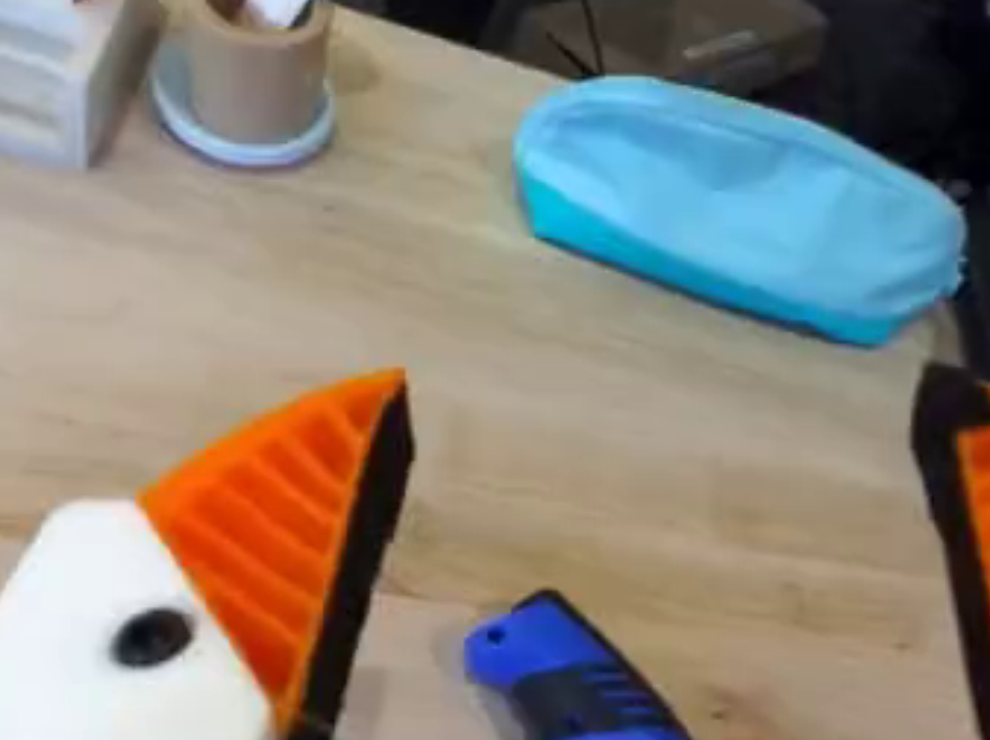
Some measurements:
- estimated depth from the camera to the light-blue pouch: 52.4 centimetres.
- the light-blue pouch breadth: 10.1 centimetres.
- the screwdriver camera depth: 37.4 centimetres.
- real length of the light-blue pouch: 24.0 centimetres.
